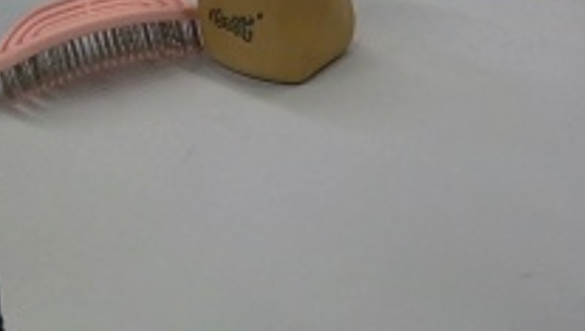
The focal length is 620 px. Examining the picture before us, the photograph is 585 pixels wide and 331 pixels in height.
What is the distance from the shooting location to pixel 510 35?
34.3cm

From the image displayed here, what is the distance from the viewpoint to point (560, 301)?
0.652ft

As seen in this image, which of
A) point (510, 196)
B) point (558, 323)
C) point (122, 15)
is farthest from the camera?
point (122, 15)

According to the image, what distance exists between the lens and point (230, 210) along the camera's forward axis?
0.804 ft

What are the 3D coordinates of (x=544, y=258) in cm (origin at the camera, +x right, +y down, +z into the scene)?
(8.3, 3.1, 21.3)

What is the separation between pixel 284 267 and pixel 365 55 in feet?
0.526

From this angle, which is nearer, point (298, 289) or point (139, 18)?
point (298, 289)

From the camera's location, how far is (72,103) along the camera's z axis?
0.327 meters

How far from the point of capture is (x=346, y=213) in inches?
9.41

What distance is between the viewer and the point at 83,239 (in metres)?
0.238

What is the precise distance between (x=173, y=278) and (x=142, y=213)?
41mm

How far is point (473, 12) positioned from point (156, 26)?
185 millimetres

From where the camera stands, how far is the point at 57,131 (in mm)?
305

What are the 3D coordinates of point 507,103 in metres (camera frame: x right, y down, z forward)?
(0.097, -0.028, 0.291)

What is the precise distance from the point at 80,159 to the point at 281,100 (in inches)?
4.03

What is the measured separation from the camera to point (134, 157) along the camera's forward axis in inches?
11.05

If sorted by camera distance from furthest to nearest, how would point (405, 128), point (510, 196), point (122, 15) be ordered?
point (122, 15) > point (405, 128) > point (510, 196)

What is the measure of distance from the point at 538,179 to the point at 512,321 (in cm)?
7.2

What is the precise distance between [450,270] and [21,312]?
15.0cm

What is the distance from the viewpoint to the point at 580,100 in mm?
287

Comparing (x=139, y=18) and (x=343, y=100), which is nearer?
(x=343, y=100)

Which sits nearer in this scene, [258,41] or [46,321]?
[46,321]

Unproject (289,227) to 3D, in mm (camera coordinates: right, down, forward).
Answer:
(-2, 24, 234)
